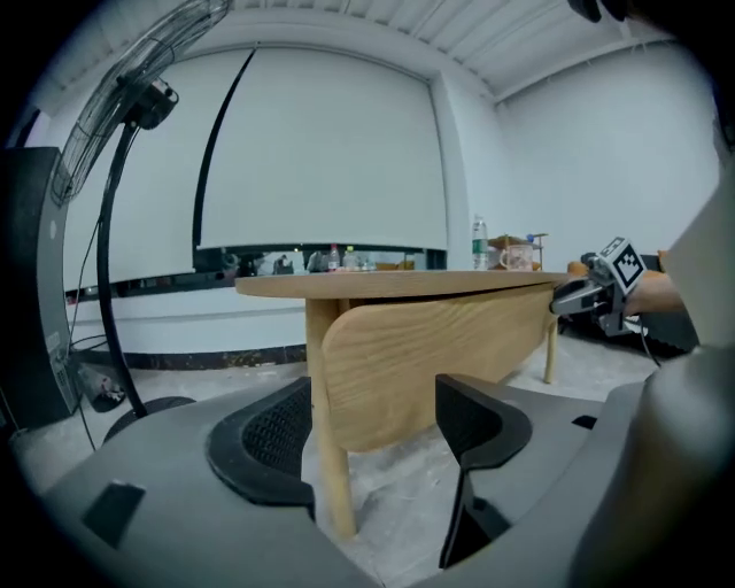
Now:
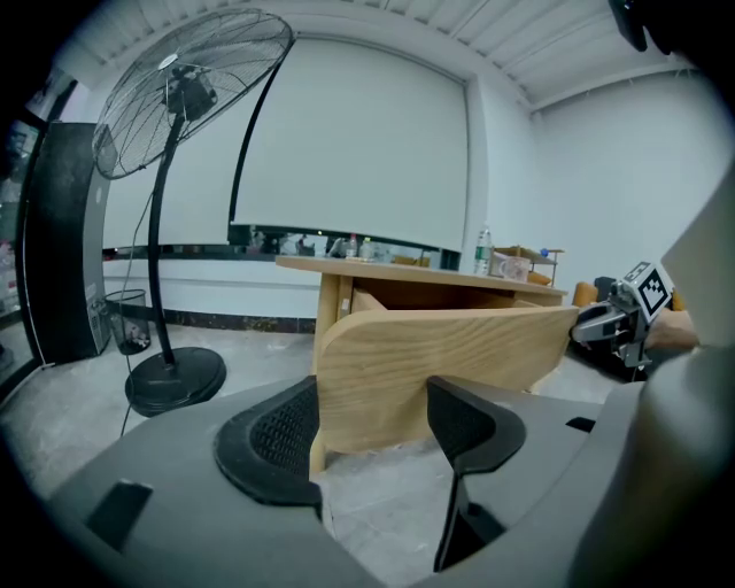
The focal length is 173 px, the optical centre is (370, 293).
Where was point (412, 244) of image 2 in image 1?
[394, 247]
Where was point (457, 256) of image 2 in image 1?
[443, 254]
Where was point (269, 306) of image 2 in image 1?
[250, 337]
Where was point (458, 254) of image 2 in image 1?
[444, 252]
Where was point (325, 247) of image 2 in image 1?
[303, 263]
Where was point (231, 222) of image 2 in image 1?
[197, 246]
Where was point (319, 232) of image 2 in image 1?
[296, 248]
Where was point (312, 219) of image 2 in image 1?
[288, 234]
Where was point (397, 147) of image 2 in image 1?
[370, 149]
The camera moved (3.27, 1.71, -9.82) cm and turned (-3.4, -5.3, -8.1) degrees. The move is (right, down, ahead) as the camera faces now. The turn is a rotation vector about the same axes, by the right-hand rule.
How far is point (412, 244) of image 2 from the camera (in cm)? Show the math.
In image 1: (394, 247)
Lens distortion: small
Without the rotation = (394, 247) rotated by (3.4, 5.3, 8.1) degrees = (418, 240)
Shift in x = 418 - 412 = 6 px, too small to triangulate
Estimated depth ≈ 124.8 cm
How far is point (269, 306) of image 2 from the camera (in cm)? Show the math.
In image 1: (250, 337)
Lens distortion: too large to triangulate
Estimated depth ≈ 88.0 cm
